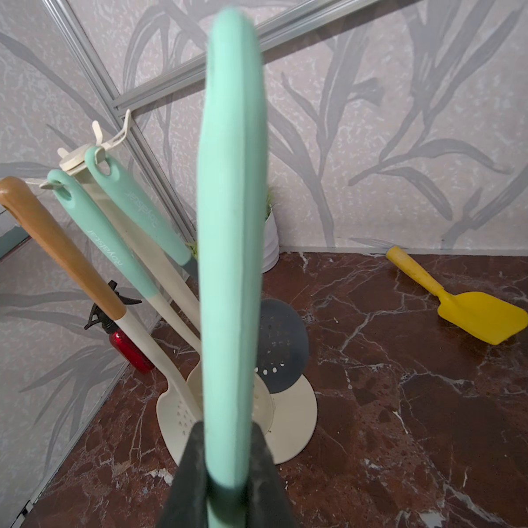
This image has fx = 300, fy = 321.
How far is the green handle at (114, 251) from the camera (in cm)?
20.4
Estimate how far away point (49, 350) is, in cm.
60.0
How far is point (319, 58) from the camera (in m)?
0.44
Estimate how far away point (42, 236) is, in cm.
20.4
